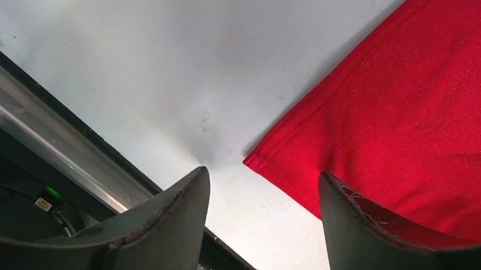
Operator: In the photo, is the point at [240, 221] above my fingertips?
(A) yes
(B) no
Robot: B
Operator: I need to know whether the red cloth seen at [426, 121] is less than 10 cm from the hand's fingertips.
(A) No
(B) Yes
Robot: B
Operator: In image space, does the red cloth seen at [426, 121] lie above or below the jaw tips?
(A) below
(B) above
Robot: B
